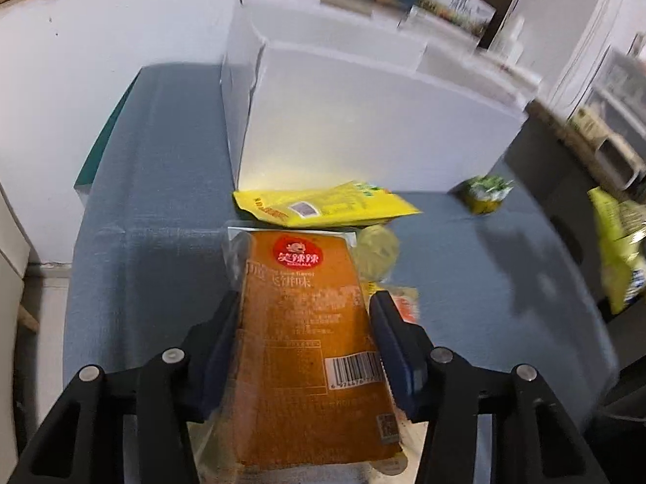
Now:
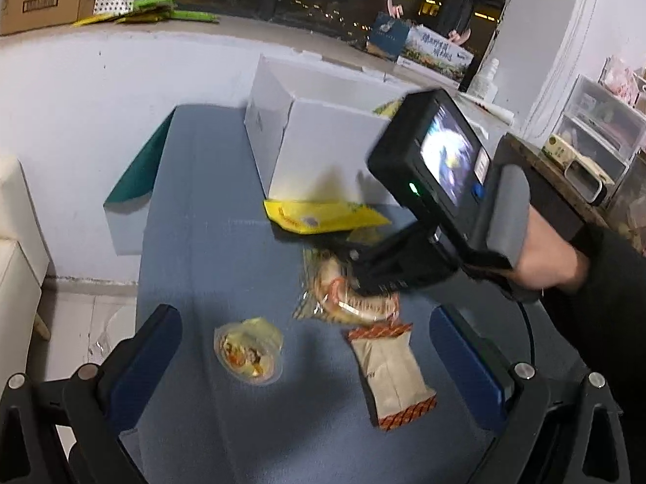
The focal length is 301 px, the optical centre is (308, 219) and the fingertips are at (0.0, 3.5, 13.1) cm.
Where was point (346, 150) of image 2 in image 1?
[345, 114]
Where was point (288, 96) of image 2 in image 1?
[256, 41]
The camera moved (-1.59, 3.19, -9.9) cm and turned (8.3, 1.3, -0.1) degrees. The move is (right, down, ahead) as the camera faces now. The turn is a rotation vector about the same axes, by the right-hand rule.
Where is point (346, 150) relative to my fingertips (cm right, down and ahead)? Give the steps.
Match in image 1: (345, 114)
Lens distortion: too large to triangulate
Estimated depth ≈ 31.1 cm
Right of the camera ≈ 4.0 cm
Down from the camera ≈ -7.4 cm
From the fingertips = (right, down, depth) − fingertips = (4.0, -7.4, 31.1) − (0.0, 3.5, 13.1) = (4.0, -10.9, 18.0) cm
Between the fingers? no
